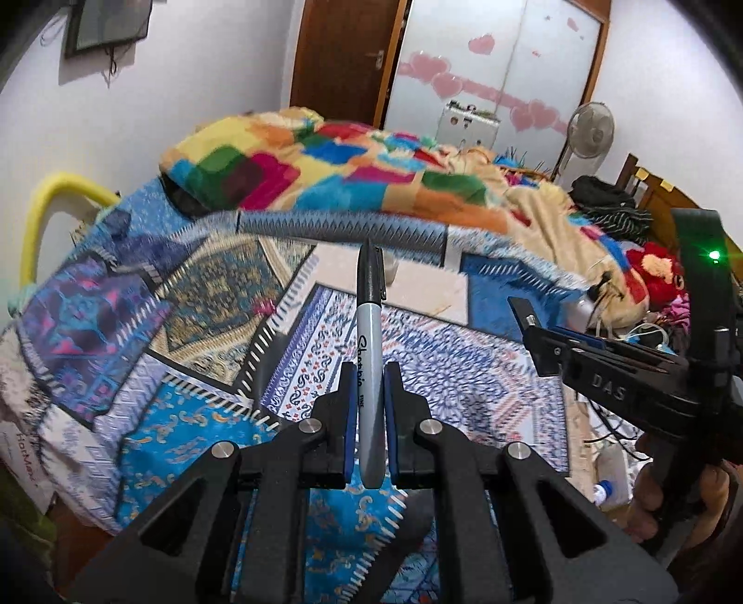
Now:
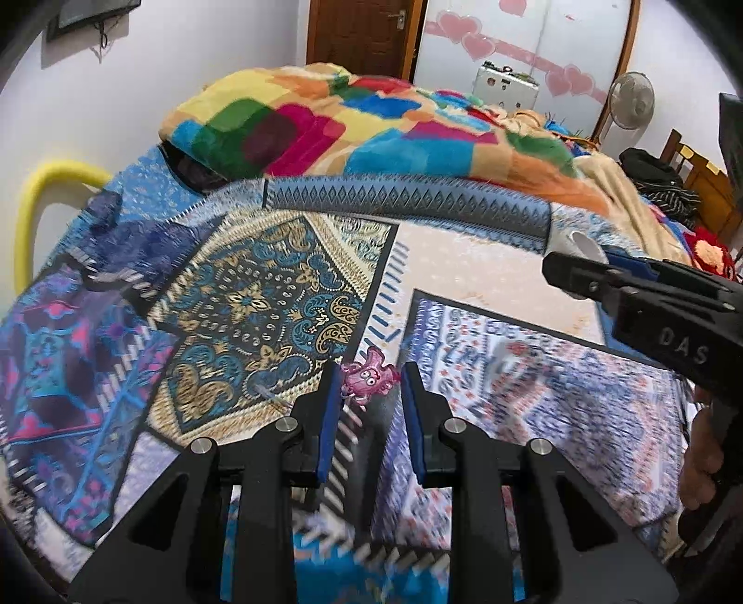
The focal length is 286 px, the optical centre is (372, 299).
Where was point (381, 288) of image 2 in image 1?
[295, 280]
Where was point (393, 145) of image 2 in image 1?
[329, 188]
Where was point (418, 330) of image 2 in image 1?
[313, 303]
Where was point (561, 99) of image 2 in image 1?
[524, 134]
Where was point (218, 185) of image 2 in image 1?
[204, 213]
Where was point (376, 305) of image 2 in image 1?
[290, 289]
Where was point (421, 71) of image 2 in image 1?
[393, 109]
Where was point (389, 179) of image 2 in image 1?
[323, 213]
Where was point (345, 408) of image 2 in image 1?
[260, 336]
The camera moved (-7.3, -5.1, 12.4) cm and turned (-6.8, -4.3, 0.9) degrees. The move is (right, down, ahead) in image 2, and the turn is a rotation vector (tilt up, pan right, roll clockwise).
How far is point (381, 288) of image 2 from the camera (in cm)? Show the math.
Same point in image 1: (295, 280)
Lens distortion: small
Corrected for the turn = (295, 280) rotated by (6.8, 4.3, -0.9) degrees = (316, 247)
Shift in x = 316 − 381 = -65 px
Pixels from centre = 316 − 372 = -56 px
Depth = (focal length × move right − pixels from centre × move ahead) / shift = (286 × (-7.3) − (-56) × 12.4) / (-65) = (-2087.8 − (-694.4)) / (-65) = -1393.4 / (-65) = 21.4 cm
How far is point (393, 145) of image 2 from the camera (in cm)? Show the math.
Same point in image 1: (329, 188)
Lens distortion: too large to triangulate
Depth ≈ 34.4 cm
